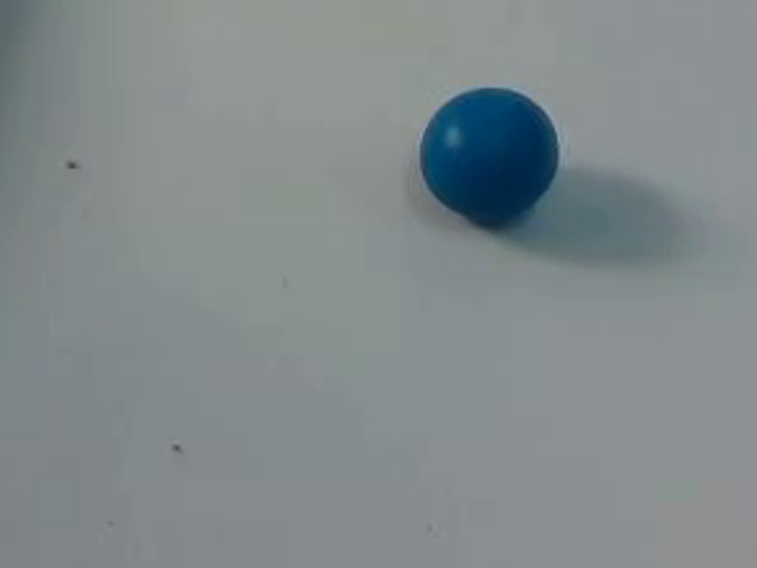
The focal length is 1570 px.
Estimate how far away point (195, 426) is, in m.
0.46
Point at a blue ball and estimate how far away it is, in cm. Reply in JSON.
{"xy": [491, 141], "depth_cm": 49.1}
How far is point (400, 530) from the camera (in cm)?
44.1
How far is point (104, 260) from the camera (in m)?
0.51
